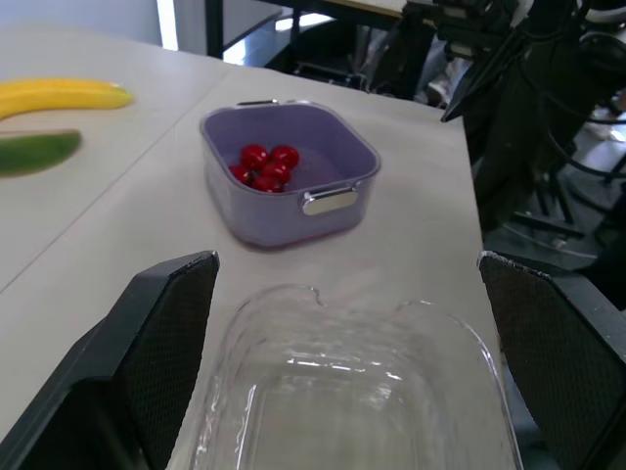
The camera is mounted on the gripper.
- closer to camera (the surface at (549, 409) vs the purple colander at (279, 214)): the surface at (549, 409)
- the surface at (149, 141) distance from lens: 452 millimeters
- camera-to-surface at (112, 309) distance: 65 millimeters
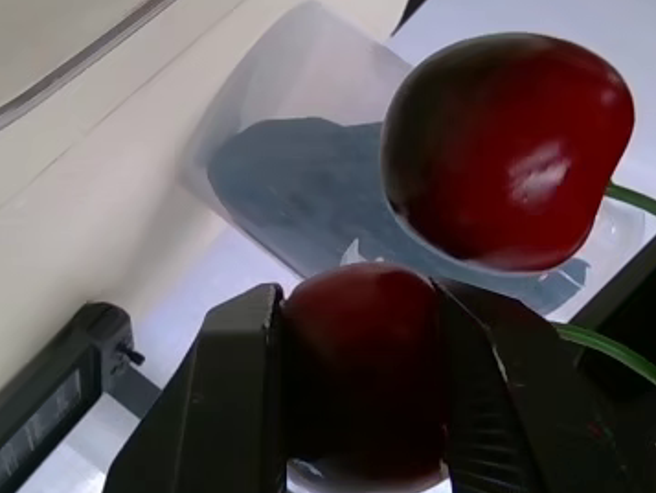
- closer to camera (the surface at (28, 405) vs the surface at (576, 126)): the surface at (576, 126)
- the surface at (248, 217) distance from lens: 461 millimeters
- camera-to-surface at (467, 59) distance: 92 millimeters
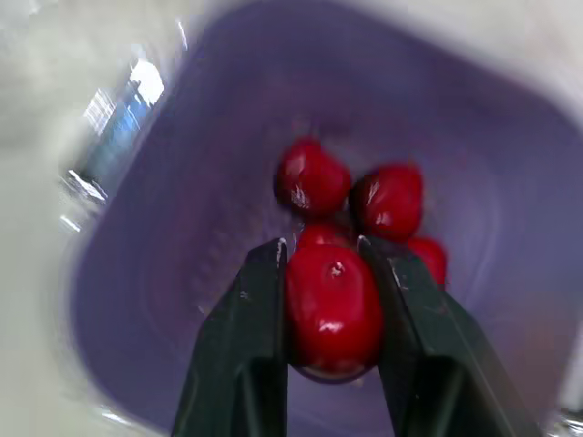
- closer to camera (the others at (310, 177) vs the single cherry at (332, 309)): the single cherry
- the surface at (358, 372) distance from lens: 72 millimeters
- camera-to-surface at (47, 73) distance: 180 millimeters
